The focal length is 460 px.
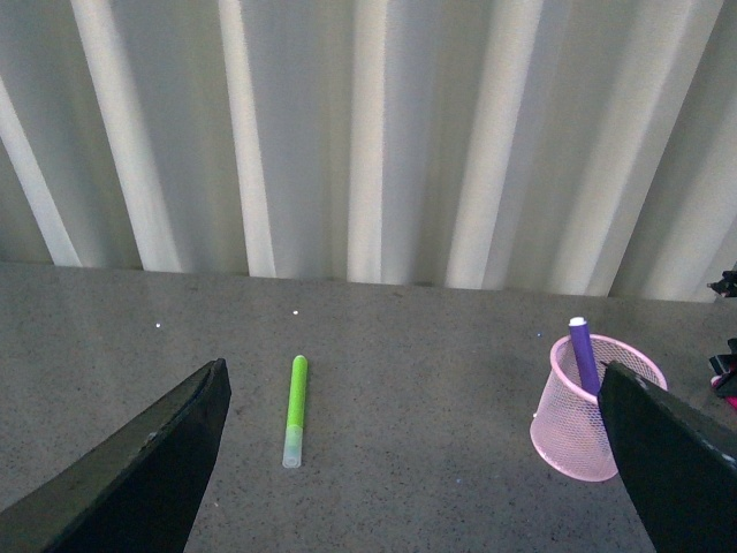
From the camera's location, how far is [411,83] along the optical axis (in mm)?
522

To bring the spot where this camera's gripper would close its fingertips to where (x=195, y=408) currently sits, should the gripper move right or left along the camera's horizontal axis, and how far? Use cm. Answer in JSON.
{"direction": "left", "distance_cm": 4.0}

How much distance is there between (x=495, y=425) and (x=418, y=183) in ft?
1.031

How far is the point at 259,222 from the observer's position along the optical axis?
0.616 metres

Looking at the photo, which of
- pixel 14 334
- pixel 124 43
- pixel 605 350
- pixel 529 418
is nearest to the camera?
pixel 605 350

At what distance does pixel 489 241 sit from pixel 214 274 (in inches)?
15.63

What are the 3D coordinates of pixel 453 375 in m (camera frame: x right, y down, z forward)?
(0.094, 0.102, 0.510)

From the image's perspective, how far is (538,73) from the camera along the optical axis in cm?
51.3

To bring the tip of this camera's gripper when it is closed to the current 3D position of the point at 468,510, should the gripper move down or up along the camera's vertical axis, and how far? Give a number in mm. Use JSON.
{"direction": "down", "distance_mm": 163}

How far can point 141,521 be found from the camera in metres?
0.069

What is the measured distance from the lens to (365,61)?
0.508 metres

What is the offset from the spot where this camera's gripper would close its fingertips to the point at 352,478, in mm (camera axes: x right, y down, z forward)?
(-22, 145, 288)

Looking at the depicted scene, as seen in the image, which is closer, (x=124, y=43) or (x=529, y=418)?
(x=529, y=418)

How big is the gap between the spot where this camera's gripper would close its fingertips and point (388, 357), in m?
0.434

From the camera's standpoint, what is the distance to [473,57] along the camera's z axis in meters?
0.526

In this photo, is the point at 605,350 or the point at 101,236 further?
the point at 101,236

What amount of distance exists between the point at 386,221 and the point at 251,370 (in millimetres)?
255

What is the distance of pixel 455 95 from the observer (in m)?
0.557

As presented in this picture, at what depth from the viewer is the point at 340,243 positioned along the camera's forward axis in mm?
686

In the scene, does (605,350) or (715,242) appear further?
(715,242)

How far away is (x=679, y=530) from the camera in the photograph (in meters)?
0.077

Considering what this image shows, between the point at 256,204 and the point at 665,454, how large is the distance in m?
0.573

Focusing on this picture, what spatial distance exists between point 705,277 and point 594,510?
446mm

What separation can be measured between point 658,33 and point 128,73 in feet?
1.914

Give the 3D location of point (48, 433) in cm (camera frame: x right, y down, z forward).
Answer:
(-29.3, 13.9, 41.8)

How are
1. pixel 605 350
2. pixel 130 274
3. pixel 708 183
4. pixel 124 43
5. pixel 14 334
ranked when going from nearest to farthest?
pixel 605 350
pixel 124 43
pixel 14 334
pixel 708 183
pixel 130 274

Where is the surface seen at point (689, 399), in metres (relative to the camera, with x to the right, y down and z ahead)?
(0.350, 0.127, 0.496)
